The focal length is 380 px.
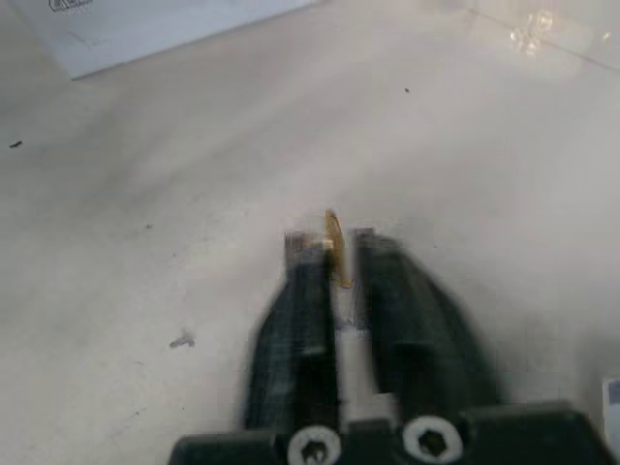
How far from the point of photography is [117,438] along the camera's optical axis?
0.11m

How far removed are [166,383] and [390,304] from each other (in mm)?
81

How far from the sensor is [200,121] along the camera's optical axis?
0.595ft

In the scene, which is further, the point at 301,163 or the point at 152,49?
the point at 152,49

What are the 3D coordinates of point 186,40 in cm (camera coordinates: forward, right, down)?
(20.6, -6.4, -10.5)

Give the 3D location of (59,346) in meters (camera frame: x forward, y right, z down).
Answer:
(0.123, -0.080, 0.037)

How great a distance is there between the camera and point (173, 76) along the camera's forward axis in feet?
0.67

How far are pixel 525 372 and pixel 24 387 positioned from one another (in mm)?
151

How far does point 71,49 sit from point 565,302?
0.25 meters

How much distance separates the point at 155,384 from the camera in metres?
0.12

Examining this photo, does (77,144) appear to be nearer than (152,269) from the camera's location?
No

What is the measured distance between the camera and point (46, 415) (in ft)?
0.37

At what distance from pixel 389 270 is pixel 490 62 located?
17.2cm

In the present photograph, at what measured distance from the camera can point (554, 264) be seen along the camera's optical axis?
0.423 ft

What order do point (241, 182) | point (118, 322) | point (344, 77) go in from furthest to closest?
point (344, 77), point (241, 182), point (118, 322)

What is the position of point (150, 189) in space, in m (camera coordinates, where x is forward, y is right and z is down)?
(0.158, -0.064, -0.018)

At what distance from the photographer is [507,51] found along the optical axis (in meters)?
0.20

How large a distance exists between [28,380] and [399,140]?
0.529 feet

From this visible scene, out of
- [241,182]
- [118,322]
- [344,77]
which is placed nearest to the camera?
[118,322]

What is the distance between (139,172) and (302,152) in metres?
0.07

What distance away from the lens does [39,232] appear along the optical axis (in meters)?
0.15

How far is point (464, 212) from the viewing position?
0.468ft
